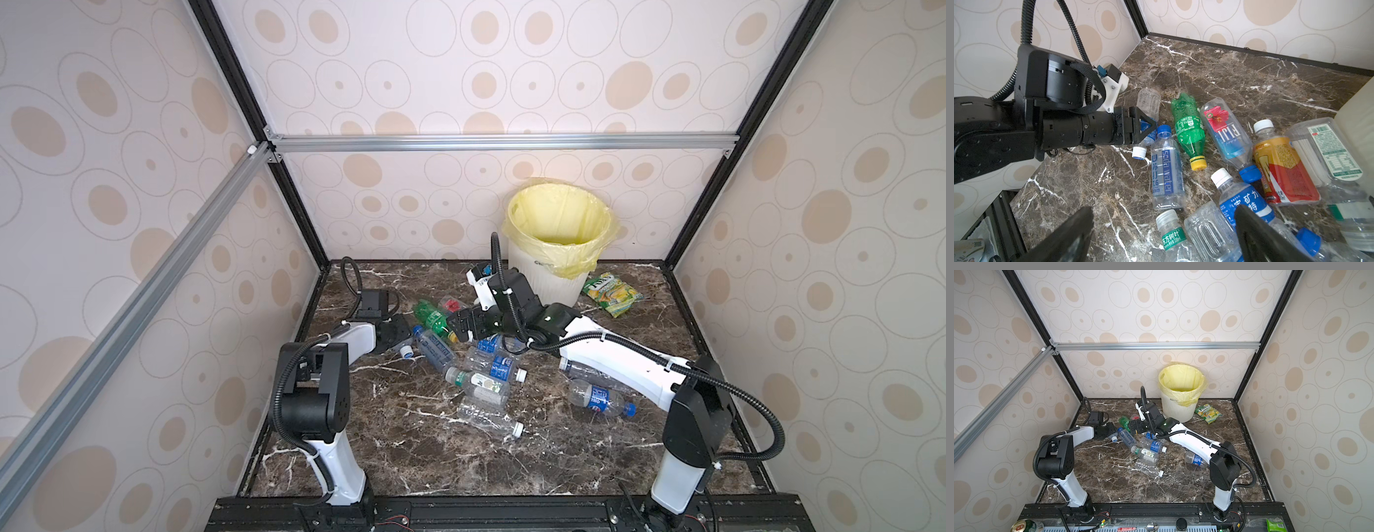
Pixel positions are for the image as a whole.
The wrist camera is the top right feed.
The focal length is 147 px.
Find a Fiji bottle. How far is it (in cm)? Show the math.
Pixel: (1226, 133)
Edge pixels: (1218, 149), (1246, 133)
Span in the image = √((1246 − 1218)² + (149 − 133)²) = 32 px
True span ≈ 5.6 cm
Distance from the camera = focal length × true span ÷ span in the image = 147 × 5.6 ÷ 32 = 25.7 cm
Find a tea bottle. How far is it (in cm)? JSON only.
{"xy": [1173, 240], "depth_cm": 23.5}
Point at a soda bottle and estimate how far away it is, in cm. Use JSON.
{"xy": [1166, 172], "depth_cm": 27.1}
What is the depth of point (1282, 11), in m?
0.324
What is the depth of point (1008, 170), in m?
0.460
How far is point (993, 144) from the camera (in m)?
0.139
